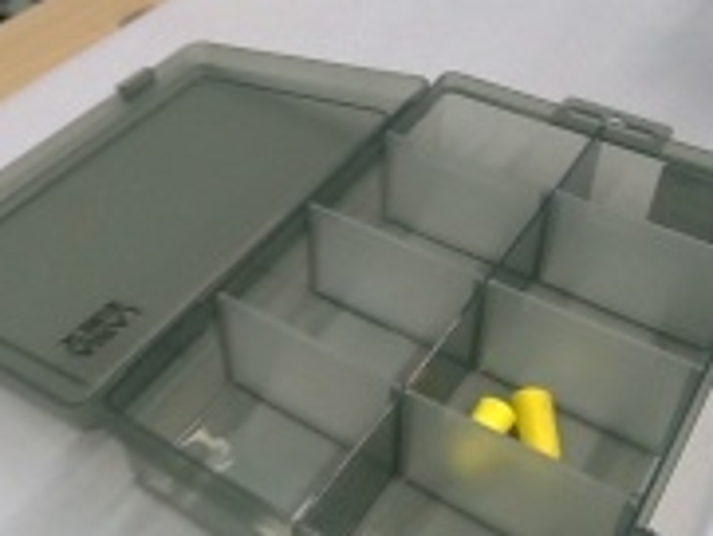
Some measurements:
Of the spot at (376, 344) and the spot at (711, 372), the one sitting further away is the spot at (376, 344).
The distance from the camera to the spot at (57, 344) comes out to 27 centimeters.
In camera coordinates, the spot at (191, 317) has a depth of 25 centimeters.
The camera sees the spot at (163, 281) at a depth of 30 centimeters.
